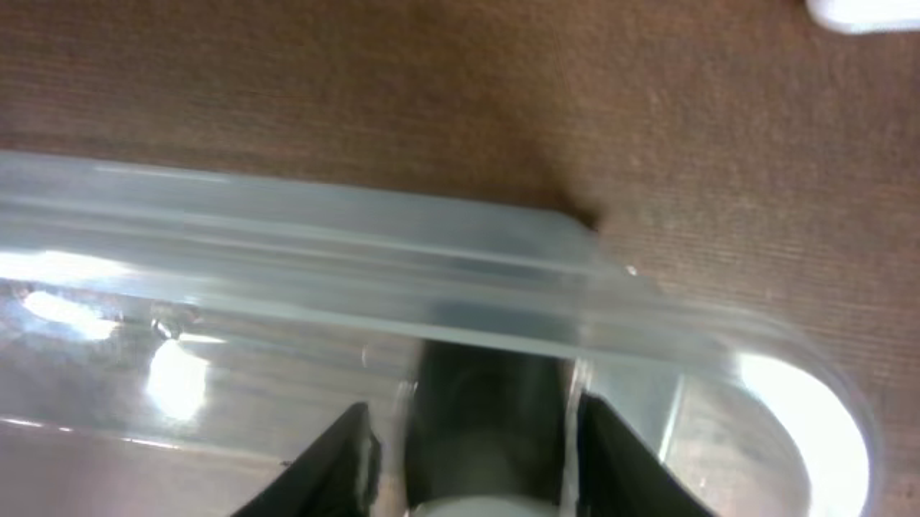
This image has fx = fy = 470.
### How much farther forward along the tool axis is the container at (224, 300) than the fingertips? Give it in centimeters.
7.1 cm

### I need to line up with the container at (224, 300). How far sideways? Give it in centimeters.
8.2 cm to the left

